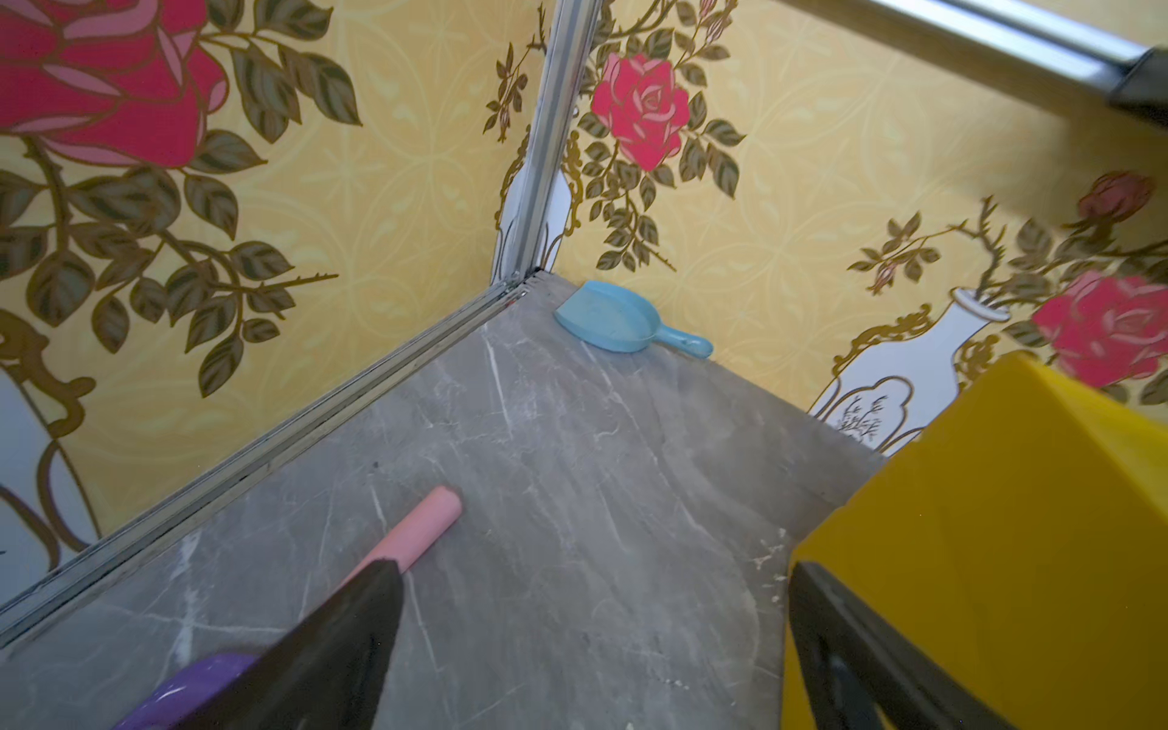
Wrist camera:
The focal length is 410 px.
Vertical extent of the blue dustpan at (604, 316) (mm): 27
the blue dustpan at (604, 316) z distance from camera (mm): 545
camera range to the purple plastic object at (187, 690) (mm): 193
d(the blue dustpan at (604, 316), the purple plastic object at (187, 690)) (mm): 457
